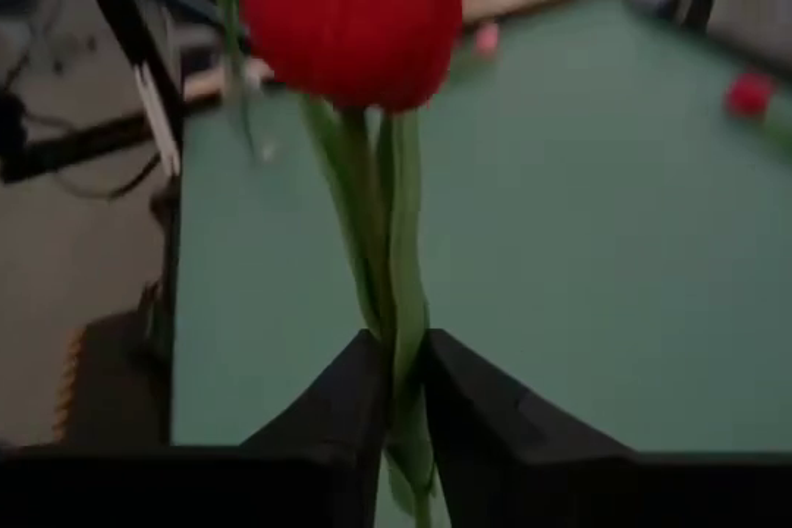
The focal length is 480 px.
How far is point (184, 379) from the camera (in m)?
0.422
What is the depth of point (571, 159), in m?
0.527
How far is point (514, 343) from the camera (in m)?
0.391
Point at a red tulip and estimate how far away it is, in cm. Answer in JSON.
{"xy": [753, 88], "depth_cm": 50.8}
